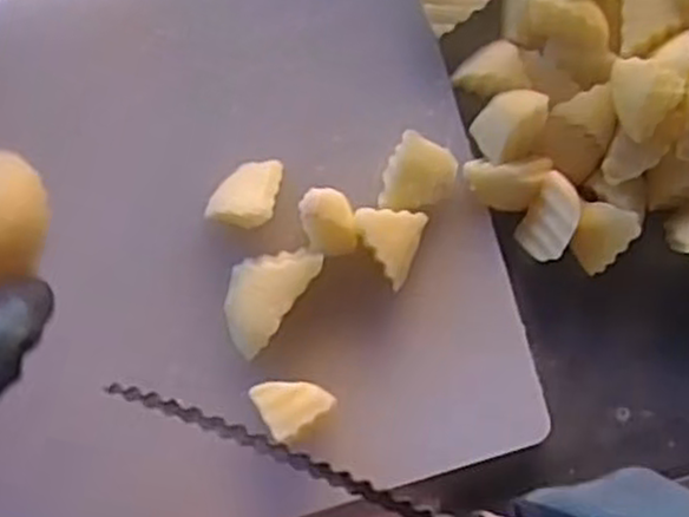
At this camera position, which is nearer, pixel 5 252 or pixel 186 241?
pixel 5 252

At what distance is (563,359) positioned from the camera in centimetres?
39.7

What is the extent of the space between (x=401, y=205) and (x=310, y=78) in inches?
2.79

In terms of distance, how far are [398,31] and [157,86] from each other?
110mm

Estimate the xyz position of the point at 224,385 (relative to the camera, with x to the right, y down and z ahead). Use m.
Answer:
(-0.052, 0.055, 0.380)

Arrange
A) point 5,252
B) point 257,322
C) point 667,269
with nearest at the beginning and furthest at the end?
point 5,252 < point 257,322 < point 667,269

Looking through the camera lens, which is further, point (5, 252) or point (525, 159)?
point (525, 159)

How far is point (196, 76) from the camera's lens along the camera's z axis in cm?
39.0

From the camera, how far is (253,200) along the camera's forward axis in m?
0.37

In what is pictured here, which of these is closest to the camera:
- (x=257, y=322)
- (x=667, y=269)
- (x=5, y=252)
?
(x=5, y=252)

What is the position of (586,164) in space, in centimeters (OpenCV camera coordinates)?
(10.9, -4.2, 39.1)

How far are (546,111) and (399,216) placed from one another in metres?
0.08

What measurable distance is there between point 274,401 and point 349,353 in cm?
4.0

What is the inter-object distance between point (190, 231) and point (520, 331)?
15.3 cm

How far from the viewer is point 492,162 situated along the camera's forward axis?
383mm

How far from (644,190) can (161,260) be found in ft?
0.72

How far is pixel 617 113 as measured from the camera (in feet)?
1.22

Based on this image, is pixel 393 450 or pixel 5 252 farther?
pixel 393 450

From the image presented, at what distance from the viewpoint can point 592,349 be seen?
40.1 cm

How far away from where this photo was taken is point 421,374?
1.258 ft

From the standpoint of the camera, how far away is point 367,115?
15.36 inches

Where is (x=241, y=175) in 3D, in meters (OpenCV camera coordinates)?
(-0.045, -0.036, 0.383)

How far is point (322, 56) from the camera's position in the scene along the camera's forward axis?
0.39 m
